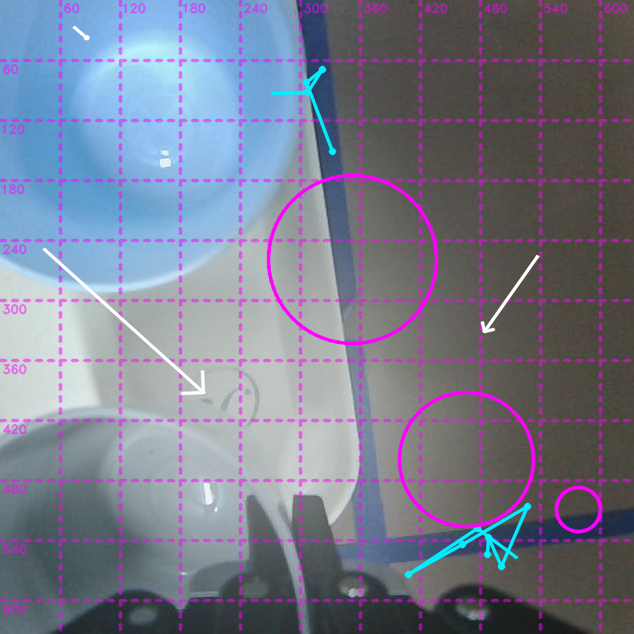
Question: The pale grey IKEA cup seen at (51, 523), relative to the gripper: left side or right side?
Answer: left

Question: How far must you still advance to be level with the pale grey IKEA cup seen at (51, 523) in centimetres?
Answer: 1.8

